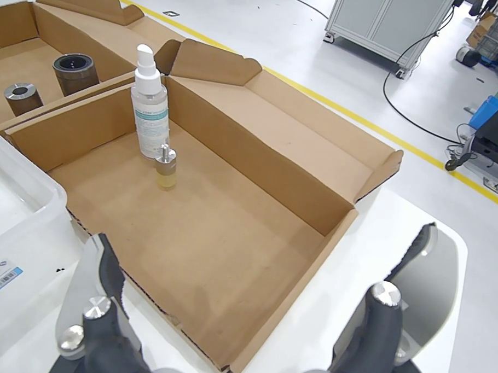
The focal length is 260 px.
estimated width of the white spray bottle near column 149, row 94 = 38 millimetres
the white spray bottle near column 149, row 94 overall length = 136 millimetres
